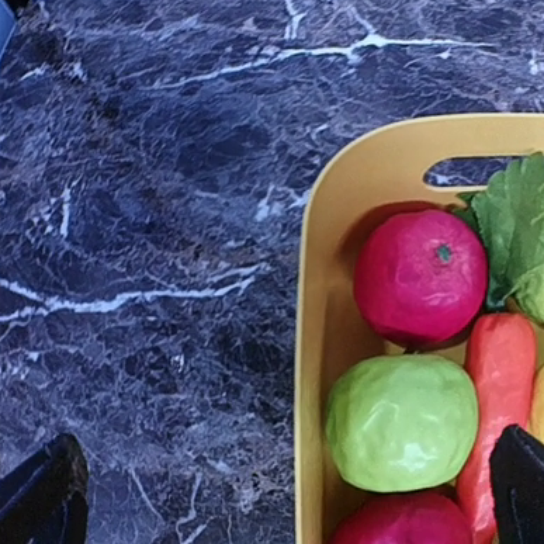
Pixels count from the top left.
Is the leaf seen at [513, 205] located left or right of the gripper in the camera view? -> Right
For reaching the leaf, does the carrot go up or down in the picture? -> Up
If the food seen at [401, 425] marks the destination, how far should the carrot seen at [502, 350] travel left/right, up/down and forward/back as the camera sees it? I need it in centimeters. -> Left: 6.5 cm, down: 2.0 cm, back: 3.7 cm
